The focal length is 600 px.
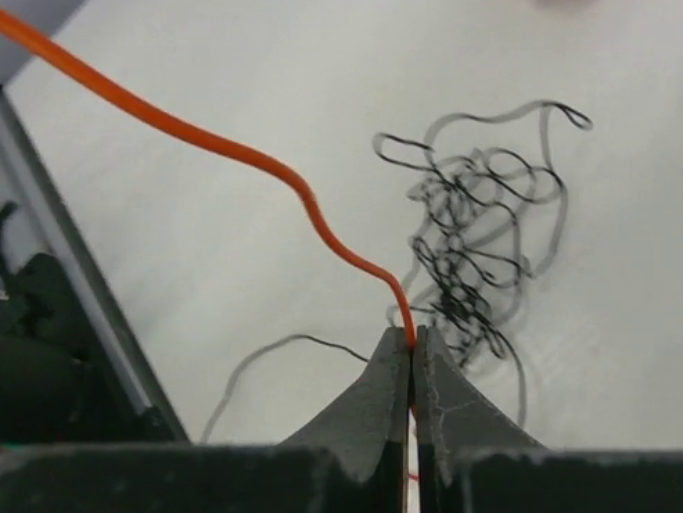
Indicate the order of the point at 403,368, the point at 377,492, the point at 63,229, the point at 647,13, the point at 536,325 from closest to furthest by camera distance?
the point at 377,492
the point at 403,368
the point at 536,325
the point at 647,13
the point at 63,229

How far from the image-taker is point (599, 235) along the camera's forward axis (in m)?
0.257

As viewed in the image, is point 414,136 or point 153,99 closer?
point 414,136

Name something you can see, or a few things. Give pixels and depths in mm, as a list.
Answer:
- table [665,351]: 230 mm

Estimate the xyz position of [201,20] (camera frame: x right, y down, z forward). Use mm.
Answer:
(-95, -164, 434)

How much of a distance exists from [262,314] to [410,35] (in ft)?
0.585

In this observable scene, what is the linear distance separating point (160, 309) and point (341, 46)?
0.191 m

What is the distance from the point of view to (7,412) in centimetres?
31.4

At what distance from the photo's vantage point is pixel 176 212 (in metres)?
0.387

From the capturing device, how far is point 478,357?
26.7cm

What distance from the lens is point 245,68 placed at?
0.398m

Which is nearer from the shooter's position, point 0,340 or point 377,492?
point 377,492

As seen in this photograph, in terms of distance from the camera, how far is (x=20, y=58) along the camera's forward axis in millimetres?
551

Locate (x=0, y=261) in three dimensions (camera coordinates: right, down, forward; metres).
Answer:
(-0.231, 0.004, 0.442)

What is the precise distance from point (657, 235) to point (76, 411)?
0.313m

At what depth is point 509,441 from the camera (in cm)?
7.5

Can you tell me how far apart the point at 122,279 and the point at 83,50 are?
20.6 centimetres

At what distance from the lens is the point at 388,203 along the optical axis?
1.035 ft
